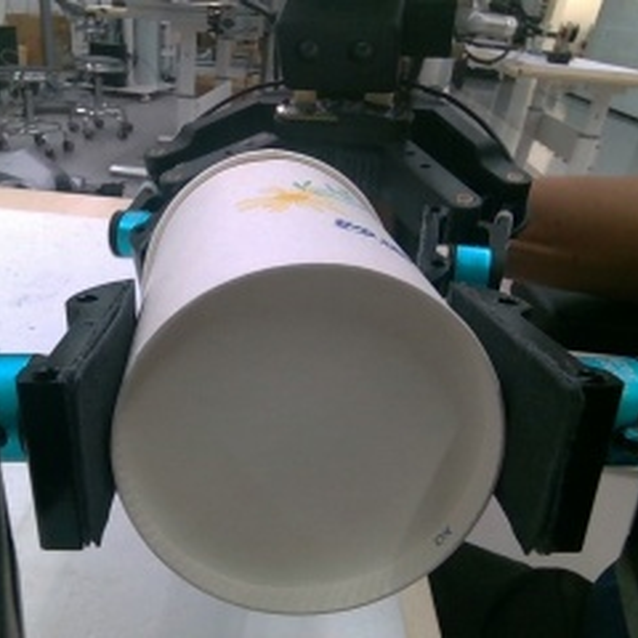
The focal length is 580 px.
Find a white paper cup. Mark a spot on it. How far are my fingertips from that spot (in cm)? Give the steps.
Where the fingertips would meet: at (288, 356), depth ≈ 11.4 cm
White paper cup: at (307, 418), depth ≈ 7.9 cm
Forward = object depth − fingertip depth = 7.9 − 11.4 = -3.5 cm
Right of the fingertips ≈ 0.0 cm
Down from the fingertips ≈ 0.6 cm
Straight-line distance = √(forward² + right² + down²) = √((-3.5)² + 0.0² + 0.6²) = 3.6 cm
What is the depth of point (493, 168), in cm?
17.9
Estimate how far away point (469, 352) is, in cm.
7.7
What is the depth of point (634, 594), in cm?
6.9
